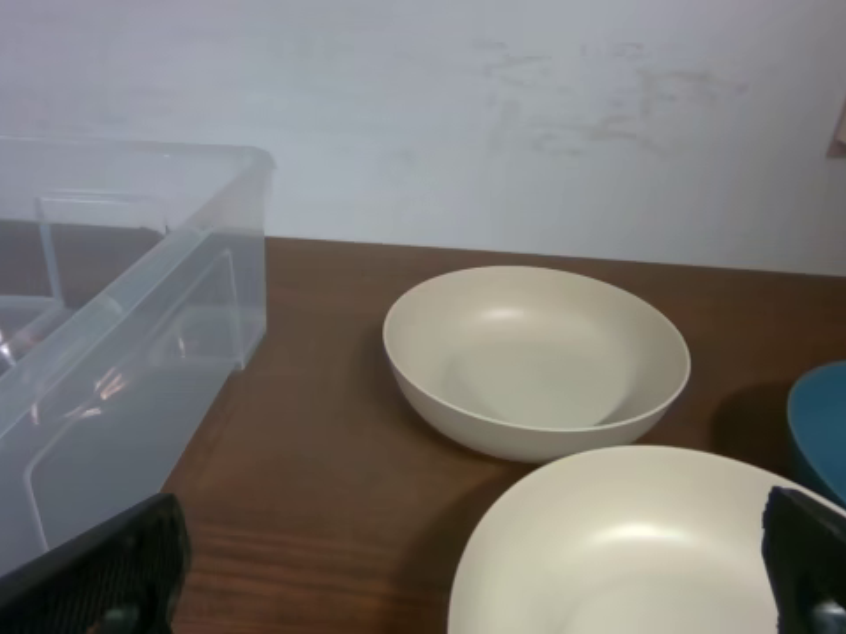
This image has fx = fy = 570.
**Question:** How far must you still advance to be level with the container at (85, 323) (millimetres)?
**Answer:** 129mm.

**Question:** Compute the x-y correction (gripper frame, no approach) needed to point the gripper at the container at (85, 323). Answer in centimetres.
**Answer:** Left: 14.9cm, down: 2.4cm.

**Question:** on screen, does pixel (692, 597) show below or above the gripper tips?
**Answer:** Below.

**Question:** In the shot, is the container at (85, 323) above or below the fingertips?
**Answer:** Above.

